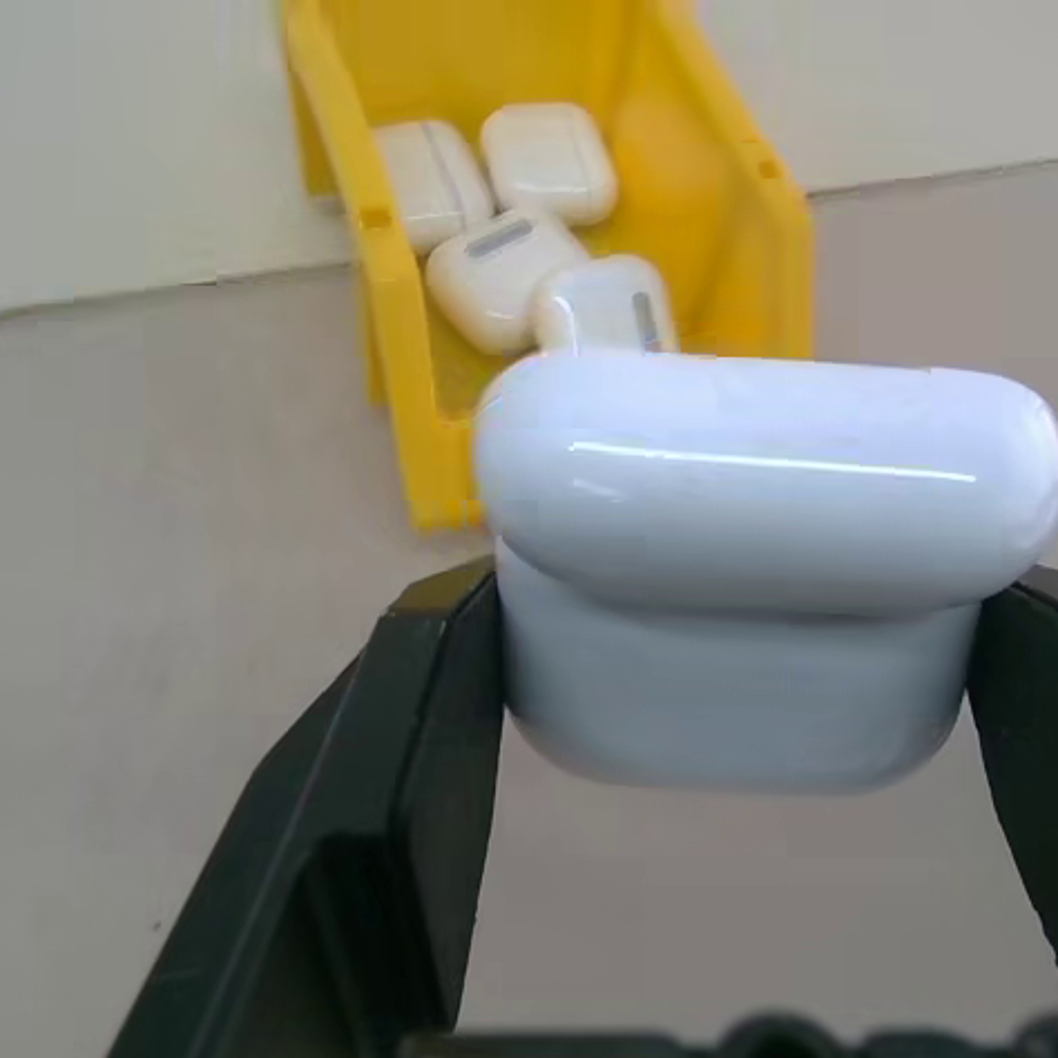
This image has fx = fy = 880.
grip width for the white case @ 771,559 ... 1.8 inches
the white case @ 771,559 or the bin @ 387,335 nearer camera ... The white case
